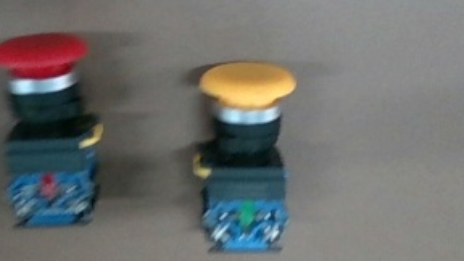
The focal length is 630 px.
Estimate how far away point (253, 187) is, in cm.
26.5
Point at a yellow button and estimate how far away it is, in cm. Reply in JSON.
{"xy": [242, 84], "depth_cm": 25.7}
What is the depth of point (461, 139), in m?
0.291
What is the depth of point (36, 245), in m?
0.298
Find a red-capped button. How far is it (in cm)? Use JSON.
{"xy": [34, 57], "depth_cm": 24.4}
